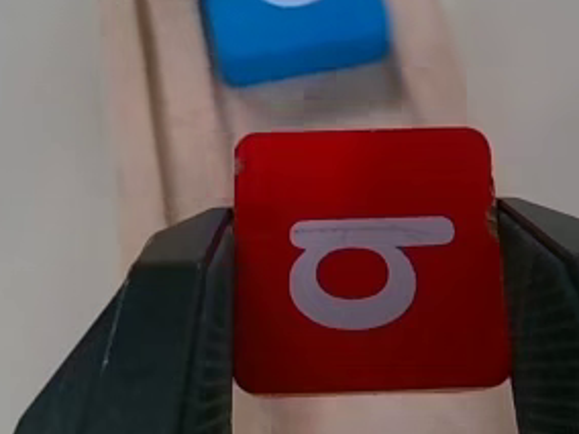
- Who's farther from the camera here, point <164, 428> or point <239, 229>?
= point <239, 229>
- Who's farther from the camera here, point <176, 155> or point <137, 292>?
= point <176, 155>
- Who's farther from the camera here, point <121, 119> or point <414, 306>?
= point <121, 119>
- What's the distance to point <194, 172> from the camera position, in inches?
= 5.3
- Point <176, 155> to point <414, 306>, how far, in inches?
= 2.2
